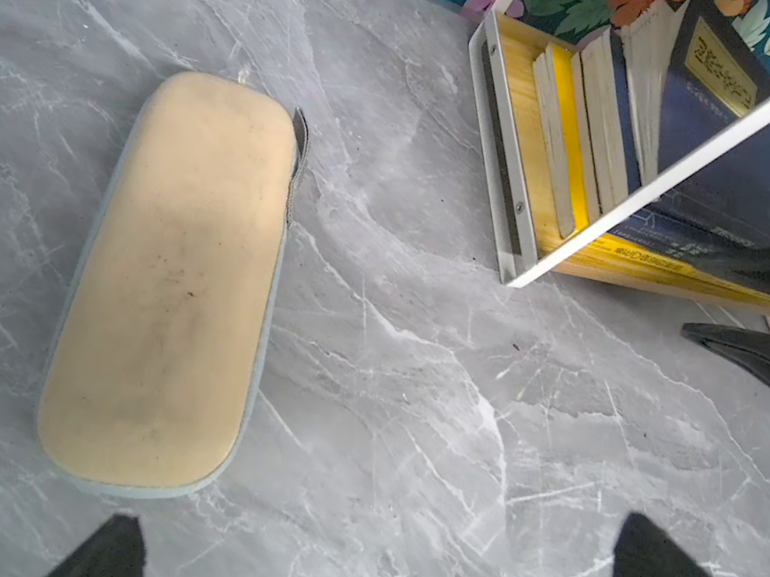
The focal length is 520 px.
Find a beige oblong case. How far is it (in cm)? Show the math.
Position in the image: (161, 340)
Opposite edges: (118, 493), (238, 85)
Size in pixels = sqrt((238 - 118)**2 + (493 - 85)**2) = 425 px
True size ~ 17.0 cm
Distance from the camera = focal length * true size / size in pixels = 520 * 17.0 / 425 = 20.8 cm
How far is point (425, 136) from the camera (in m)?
0.364
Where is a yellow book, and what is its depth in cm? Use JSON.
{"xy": [561, 55], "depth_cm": 37.5}
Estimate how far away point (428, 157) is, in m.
0.356
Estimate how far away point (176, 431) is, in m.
0.184
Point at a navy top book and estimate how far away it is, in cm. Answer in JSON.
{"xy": [752, 197], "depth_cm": 34.5}
